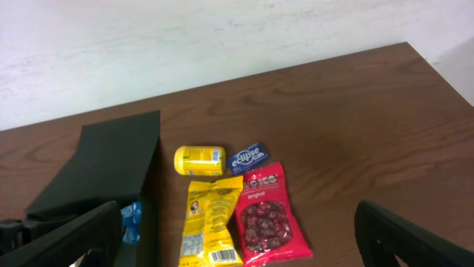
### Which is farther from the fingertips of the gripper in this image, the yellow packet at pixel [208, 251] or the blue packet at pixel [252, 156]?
The blue packet

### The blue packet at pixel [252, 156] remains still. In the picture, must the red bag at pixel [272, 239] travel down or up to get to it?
Up

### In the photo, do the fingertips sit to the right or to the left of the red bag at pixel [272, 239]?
Left

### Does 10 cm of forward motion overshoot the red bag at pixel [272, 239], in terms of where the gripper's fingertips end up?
Nope

